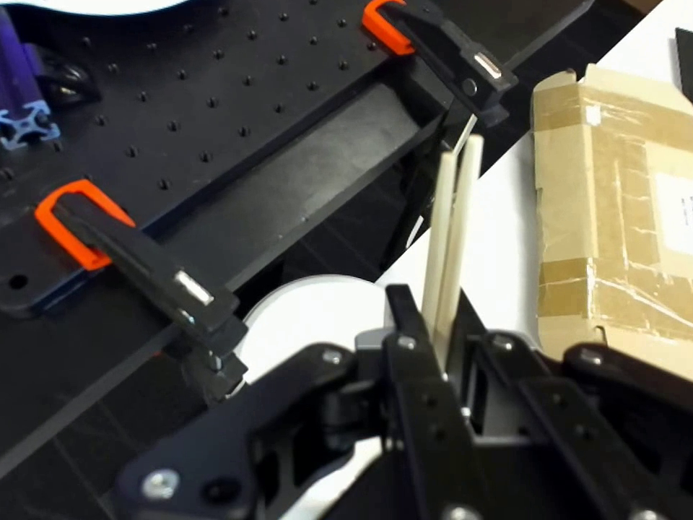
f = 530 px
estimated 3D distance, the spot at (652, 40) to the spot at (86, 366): 663 mm
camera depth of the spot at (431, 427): 91 mm
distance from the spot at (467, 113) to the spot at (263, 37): 127 mm
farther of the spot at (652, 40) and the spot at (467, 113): The spot at (652, 40)
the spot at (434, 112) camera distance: 322 mm
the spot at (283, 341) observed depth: 387 mm
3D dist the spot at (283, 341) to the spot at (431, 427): 304 mm
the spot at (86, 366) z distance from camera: 222 mm
